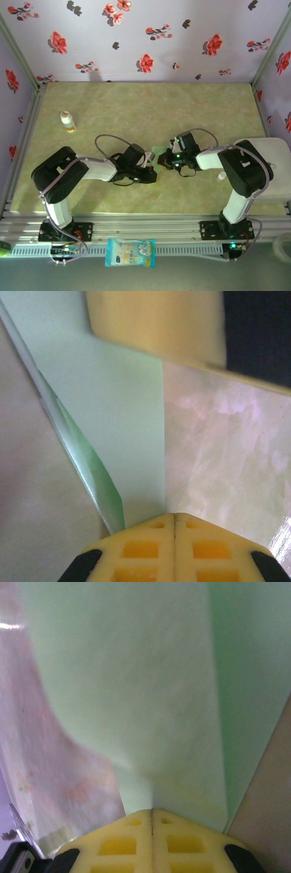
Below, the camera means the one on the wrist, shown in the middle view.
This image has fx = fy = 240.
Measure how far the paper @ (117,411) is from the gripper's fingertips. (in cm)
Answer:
4.6
